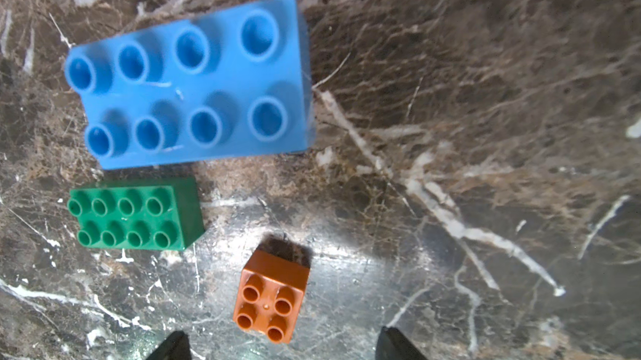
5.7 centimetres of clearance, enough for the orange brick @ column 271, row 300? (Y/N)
Y
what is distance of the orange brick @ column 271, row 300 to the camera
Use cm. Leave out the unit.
12.6
